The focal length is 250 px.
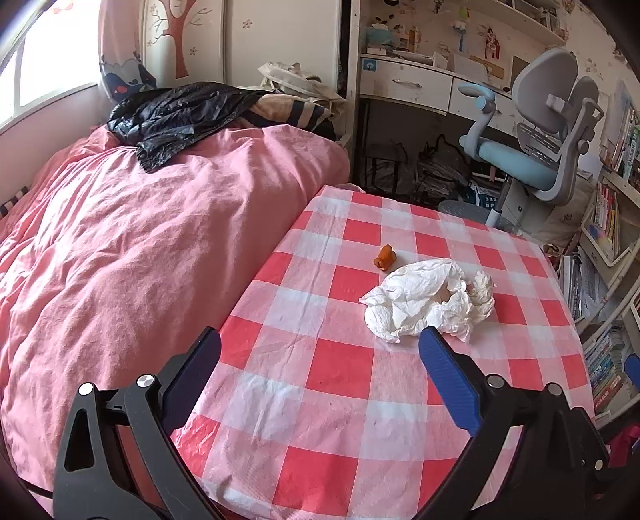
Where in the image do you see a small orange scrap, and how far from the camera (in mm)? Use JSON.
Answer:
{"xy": [385, 257], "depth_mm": 308}

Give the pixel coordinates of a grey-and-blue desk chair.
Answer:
[536,140]

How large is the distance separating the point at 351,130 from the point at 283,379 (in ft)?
3.380

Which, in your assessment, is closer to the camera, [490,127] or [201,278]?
[201,278]

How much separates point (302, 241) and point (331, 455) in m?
0.267

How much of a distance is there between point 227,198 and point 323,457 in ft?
1.101

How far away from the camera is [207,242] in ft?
0.900

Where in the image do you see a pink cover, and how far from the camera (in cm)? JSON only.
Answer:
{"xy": [120, 248], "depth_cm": 23.9}

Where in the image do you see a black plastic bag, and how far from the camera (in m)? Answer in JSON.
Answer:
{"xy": [176, 116], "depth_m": 0.548}

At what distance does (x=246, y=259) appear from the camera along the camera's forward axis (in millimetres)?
296

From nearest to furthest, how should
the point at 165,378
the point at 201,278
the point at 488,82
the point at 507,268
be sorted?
the point at 165,378, the point at 201,278, the point at 507,268, the point at 488,82

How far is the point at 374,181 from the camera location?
4.453 feet

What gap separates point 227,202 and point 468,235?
406 millimetres

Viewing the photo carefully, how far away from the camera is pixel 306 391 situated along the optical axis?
191 millimetres

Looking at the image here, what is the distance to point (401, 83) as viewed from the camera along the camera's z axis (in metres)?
0.829

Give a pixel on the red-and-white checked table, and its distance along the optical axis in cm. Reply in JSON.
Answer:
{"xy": [304, 384], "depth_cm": 19.7}

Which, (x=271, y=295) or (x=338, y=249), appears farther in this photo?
(x=338, y=249)

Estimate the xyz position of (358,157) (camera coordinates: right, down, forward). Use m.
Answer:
(0.219, -0.567, 1.271)

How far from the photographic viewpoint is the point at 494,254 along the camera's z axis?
350mm

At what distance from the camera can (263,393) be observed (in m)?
0.186

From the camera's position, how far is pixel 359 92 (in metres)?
0.903

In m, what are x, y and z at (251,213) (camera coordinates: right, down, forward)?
(-0.094, -0.066, 0.332)
